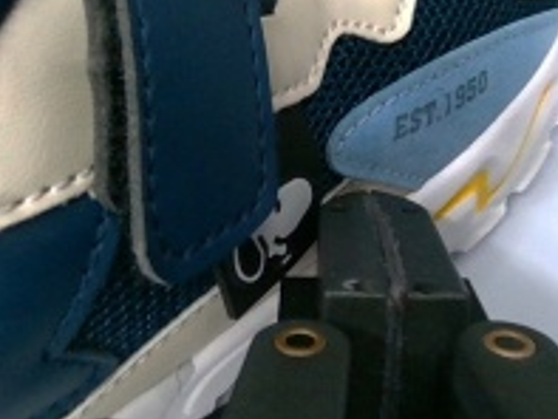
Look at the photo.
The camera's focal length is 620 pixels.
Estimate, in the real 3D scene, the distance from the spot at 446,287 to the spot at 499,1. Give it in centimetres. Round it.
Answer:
Just about 8 cm.
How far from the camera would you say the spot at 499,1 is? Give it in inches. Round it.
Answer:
It's roughly 5 in from the lens.
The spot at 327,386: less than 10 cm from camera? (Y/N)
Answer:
Y
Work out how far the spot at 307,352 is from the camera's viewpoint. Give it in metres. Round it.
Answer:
The spot at 307,352 sits about 0.07 m away.
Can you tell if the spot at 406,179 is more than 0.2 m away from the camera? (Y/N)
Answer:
N
